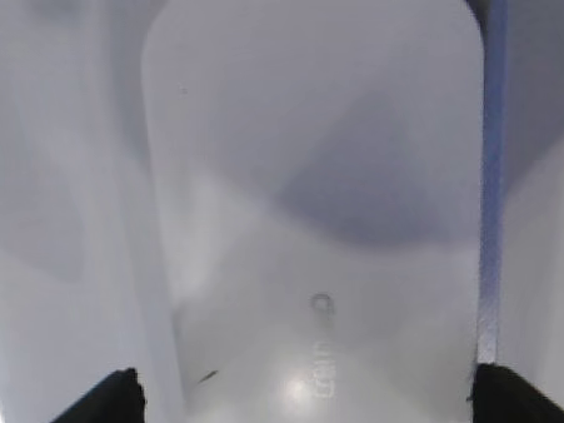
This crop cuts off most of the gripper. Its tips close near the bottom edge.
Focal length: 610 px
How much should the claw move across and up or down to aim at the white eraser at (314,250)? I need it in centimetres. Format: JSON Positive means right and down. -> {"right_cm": 0.2, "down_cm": -3.0}
